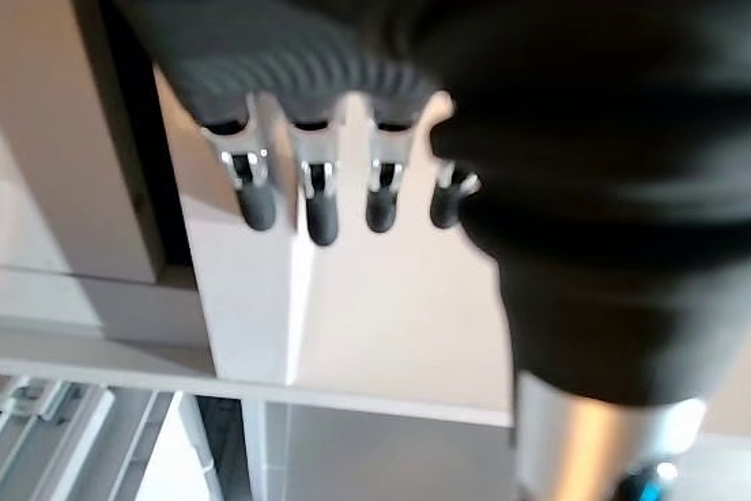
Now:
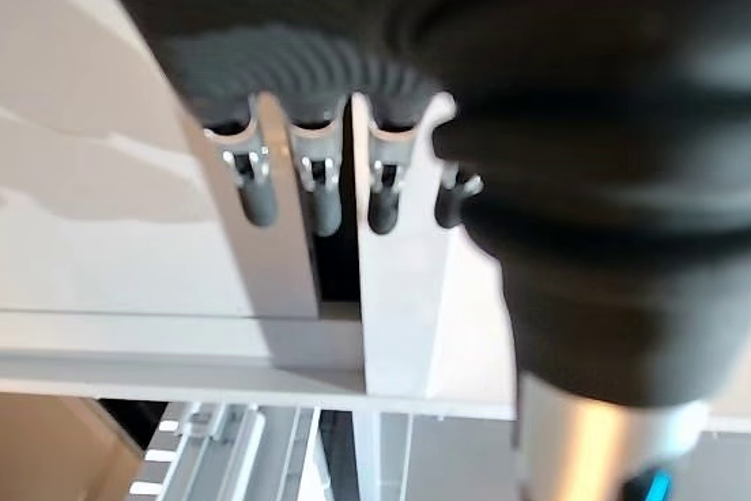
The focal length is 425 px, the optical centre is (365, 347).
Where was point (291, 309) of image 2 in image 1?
[121, 270]
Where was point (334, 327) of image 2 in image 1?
[176, 296]
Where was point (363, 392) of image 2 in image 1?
[213, 375]
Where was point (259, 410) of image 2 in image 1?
[108, 388]
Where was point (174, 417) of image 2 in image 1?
out of view
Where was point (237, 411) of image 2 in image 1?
[80, 389]
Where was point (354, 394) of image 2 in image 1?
[203, 376]
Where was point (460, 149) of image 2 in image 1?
on the gripper
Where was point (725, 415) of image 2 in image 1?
hidden
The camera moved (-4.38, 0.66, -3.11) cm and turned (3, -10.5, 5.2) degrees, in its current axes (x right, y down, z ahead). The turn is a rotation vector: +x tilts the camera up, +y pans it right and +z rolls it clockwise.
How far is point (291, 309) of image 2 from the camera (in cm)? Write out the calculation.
In image 1: (121, 270)
Lens distortion: small
Without the rotation = (121, 270) rotated by (-3, 10.5, -5.2) degrees = (212, 315)
Disparity in x = 212 − 291 = -79 px
Pixels from centre = 212 − 365 = -153 px
Depth = (focal length × move right − pixels from centre × move ahead) ÷ disparity = (425 × (-4.38) − (-153) × (-3.11)) ÷ (-79) = (-1861.5 − 475.83) ÷ (-79) = -2337.33 ÷ (-79) = 29.6 cm
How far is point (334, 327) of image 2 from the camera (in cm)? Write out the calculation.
In image 1: (176, 296)
Lens distortion: small
Without the rotation = (176, 296) rotated by (-3, 10.5, -5.2) degrees = (261, 334)
Disparity in x = 261 − 334 = -73 px
Pixels from centre = 261 − 365 = -104 px
Depth = (focal length × move right − pixels from centre × move ahead) ÷ disparity = (425 × (-4.38) − (-104) × (-3.11)) ÷ (-73) = (-1861.5 − 323.44) ÷ (-73) = -2184.94 ÷ (-73) = 29.9 cm
